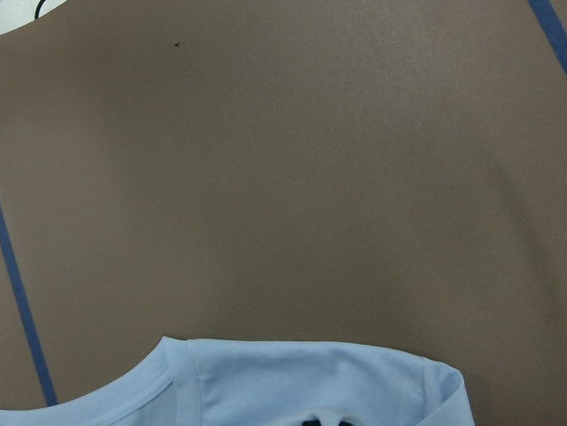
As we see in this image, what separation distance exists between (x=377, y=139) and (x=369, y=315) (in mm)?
108

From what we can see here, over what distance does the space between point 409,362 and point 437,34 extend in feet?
0.65

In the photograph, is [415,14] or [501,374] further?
[415,14]

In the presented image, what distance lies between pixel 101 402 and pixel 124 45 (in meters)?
0.26

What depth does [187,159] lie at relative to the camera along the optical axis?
301mm

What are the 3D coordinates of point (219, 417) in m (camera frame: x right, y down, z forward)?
(-0.041, 0.131, 0.278)

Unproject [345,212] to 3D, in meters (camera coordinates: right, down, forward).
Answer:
(0.039, 0.000, 0.270)

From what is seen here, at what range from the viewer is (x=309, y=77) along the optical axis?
283 mm

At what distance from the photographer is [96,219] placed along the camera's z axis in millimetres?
316

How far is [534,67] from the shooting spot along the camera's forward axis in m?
0.25

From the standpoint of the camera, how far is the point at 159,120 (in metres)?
0.31

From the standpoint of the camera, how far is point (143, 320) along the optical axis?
30.1cm

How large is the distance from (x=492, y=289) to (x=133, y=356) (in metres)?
0.24

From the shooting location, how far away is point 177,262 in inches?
11.72

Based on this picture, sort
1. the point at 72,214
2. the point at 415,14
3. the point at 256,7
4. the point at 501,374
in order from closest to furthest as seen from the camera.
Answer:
the point at 501,374, the point at 415,14, the point at 256,7, the point at 72,214

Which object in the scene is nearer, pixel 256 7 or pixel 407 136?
pixel 407 136

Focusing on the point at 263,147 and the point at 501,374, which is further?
the point at 263,147

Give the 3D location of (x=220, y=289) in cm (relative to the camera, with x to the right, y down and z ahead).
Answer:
(-4.2, 5.1, 28.8)

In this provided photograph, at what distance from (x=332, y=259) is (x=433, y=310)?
0.219 feet

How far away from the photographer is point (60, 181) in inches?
12.87

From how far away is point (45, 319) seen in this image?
0.32m

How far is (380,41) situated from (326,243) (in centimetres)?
13.2

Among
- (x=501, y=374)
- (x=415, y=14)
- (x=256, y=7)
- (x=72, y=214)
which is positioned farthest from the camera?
(x=72, y=214)
